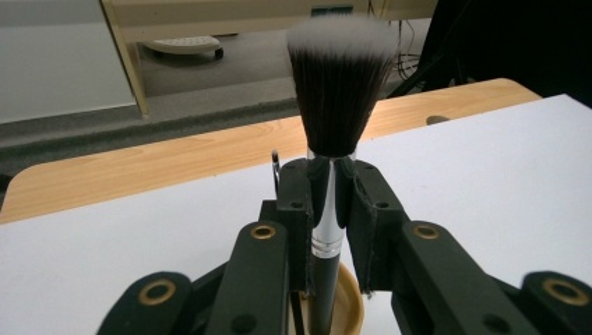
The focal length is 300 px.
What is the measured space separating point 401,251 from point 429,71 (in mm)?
1542

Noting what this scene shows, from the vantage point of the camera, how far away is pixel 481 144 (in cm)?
40.1

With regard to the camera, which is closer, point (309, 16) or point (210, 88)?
point (309, 16)

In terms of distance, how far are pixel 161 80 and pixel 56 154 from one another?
0.61m

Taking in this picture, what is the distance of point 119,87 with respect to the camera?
4.009ft

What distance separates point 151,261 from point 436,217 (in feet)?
0.90

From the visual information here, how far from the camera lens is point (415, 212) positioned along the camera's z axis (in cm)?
31.3

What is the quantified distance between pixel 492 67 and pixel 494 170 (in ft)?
4.15

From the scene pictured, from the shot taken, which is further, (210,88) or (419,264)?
(210,88)

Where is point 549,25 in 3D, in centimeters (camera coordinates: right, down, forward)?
(93.7, -52.6, 111.5)

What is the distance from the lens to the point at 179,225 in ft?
0.92

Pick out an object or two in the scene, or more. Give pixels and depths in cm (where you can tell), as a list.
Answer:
- makeup brush (338, 84)
- tan wooden cup (349, 309): 17.1 cm

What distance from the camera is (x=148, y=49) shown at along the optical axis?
69.36 inches

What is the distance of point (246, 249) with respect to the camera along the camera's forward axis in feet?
0.21

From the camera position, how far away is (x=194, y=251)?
10.38 inches

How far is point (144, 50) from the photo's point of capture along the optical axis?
1.75 meters

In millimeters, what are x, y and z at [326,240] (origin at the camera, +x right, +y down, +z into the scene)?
(10, 24, 101)

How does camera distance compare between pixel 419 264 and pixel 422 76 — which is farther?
pixel 422 76
